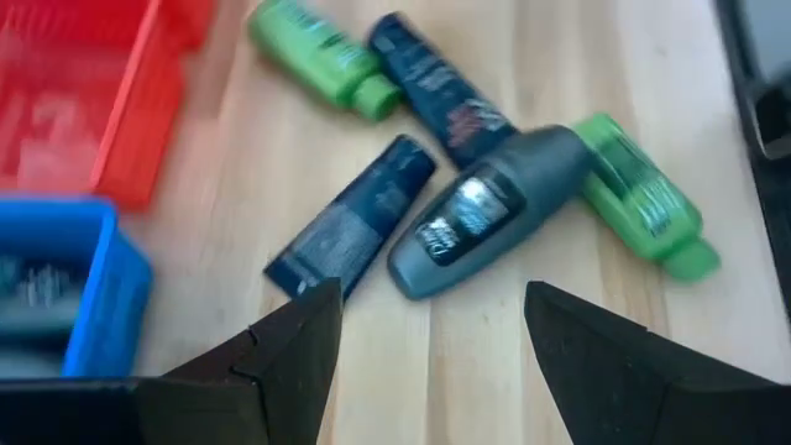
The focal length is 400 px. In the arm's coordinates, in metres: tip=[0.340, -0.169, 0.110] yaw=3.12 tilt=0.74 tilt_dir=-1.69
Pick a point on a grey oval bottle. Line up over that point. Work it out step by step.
Grey oval bottle: at (488, 210)
Going straight down, the gripper lands at: (402, 340)
Gap right in the image ≈ 0.037 m
Gap up in the image ≈ 0.054 m
Image right, in the arm's axes = (cos(yaw), sin(yaw)) = (cos(3.12), sin(3.12)) = (-1.000, 0.022)
Image up, in the arm's axes = (-sin(yaw), cos(yaw)) = (-0.022, -1.000)
Move = gap right × image right + gap up × image up = 0.037 × (-1.000, 0.022) + 0.054 × (-0.022, -1.000) = (-0.038, -0.053) m
New position = tip + move = (0.340, -0.169) + (-0.038, -0.053) = (0.302, -0.222) m
Length of the move = √((-0.038)² + (-0.053)²) = 0.065 m
Lined up before the move (within 0.02 m)? 0.065 ≥ 0.02, so no
